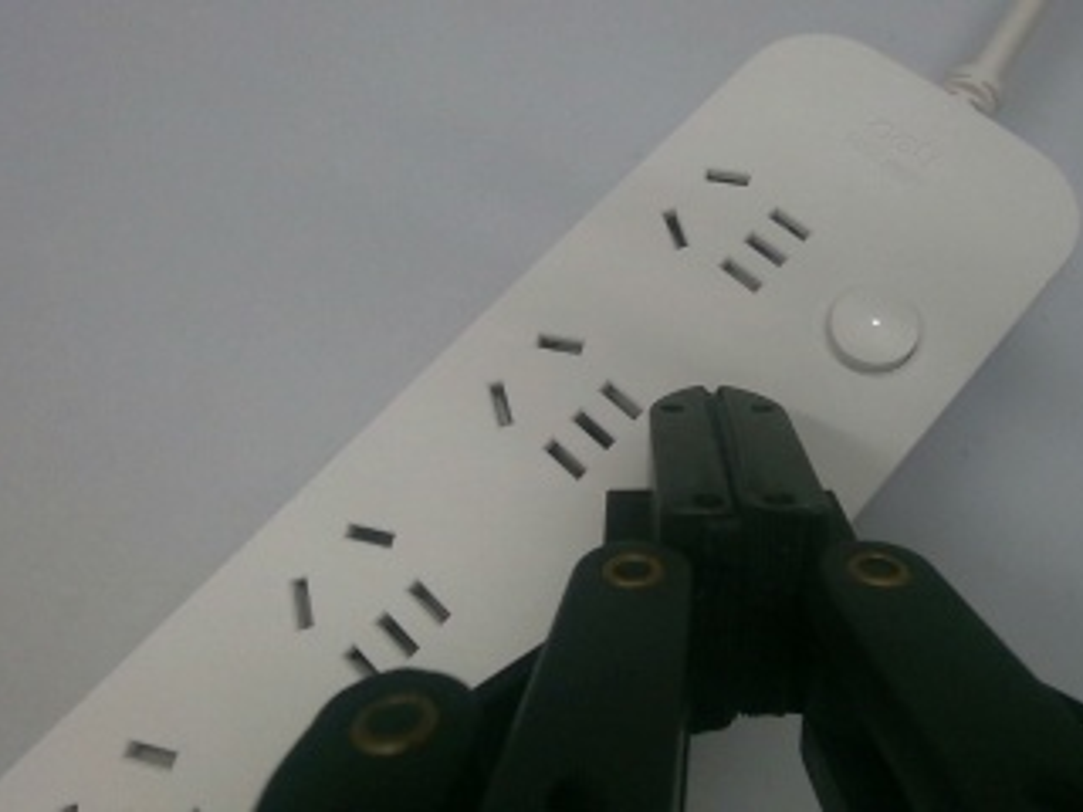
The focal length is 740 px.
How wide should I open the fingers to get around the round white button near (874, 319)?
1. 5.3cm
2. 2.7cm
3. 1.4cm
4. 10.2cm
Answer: 3.
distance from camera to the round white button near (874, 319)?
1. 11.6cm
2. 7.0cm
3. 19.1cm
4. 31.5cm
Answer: 1.
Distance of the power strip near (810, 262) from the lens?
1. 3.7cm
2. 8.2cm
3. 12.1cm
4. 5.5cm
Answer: 3.
